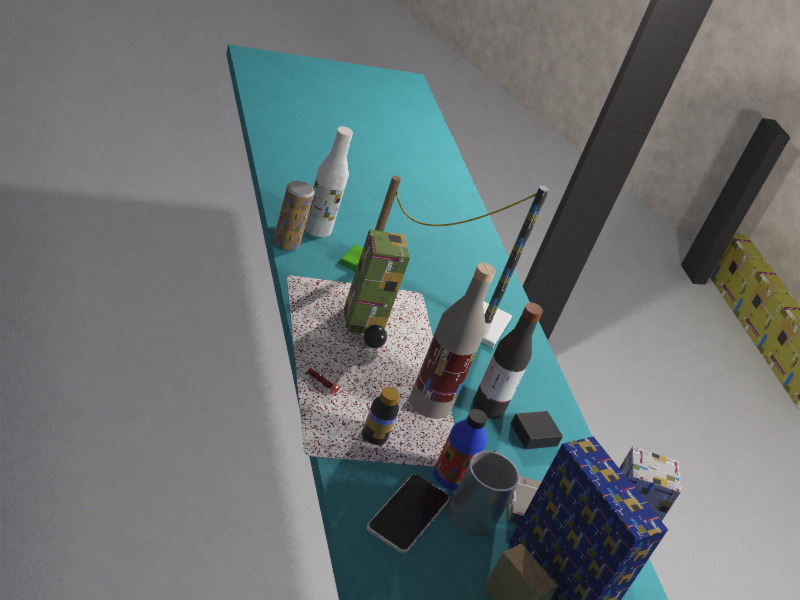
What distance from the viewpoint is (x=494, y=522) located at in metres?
1.66

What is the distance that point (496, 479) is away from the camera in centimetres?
168.4

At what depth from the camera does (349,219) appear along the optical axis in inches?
88.01

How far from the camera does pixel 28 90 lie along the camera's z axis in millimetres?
3935

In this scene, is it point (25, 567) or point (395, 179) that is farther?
point (25, 567)

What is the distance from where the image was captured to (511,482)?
165.5 cm

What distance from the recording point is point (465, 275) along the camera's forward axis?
7.207 ft

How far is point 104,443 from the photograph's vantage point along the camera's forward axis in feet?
9.09

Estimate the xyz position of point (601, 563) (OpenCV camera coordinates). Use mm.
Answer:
(279, 365, 1493)

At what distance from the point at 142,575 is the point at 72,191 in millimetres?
1521

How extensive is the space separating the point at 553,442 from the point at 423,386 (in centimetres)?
25.2

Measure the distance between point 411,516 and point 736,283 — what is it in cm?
279.3

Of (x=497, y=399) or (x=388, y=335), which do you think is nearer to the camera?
(x=497, y=399)

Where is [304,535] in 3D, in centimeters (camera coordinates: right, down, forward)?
(-24.1, 59.5, 272.3)

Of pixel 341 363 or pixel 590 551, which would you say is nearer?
pixel 590 551

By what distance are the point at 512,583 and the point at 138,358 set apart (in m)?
1.77

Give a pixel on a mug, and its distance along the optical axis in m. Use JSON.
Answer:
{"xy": [480, 500], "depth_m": 1.616}

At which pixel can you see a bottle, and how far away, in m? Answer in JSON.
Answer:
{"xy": [452, 349], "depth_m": 1.745}

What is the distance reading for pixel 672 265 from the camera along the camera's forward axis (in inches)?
167.70
